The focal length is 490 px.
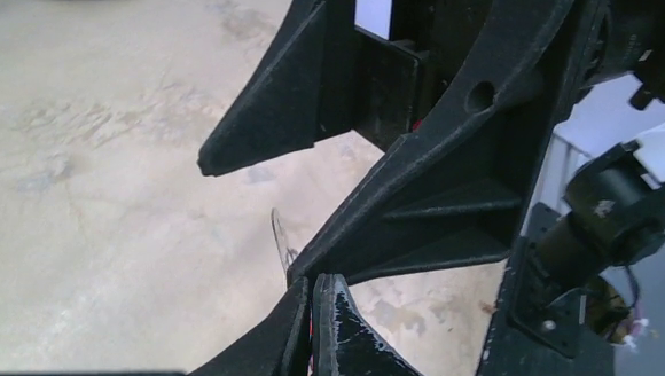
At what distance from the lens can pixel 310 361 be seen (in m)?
0.11

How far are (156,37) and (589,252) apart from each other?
0.48 metres

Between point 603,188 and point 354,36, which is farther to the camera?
point 603,188

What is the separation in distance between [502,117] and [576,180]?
1.062 feet

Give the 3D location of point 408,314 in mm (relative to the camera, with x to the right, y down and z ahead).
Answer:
(64, 105, 405)

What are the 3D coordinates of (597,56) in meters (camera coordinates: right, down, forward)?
(0.108, -0.054, 0.198)

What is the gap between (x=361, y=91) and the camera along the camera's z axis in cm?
22.8

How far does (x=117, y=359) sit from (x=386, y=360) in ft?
0.88

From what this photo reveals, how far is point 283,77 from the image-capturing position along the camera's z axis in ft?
0.67

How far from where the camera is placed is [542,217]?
565mm

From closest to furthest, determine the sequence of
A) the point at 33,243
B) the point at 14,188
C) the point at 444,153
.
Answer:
1. the point at 444,153
2. the point at 33,243
3. the point at 14,188

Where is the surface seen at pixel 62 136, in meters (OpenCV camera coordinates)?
(-0.216, -0.041, 0.399)

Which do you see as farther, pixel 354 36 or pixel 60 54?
pixel 60 54

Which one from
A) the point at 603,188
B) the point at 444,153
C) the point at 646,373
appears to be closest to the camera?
the point at 444,153

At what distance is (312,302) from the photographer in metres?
0.12

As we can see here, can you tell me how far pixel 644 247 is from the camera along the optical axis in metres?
0.39

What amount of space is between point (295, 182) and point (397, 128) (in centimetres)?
25.6

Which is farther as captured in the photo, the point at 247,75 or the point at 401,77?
the point at 247,75

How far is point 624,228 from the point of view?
1.295 feet

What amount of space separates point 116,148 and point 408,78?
0.30 meters

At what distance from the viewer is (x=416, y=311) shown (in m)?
0.41

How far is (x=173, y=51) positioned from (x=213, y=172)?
0.37 m

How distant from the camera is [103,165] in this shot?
395mm
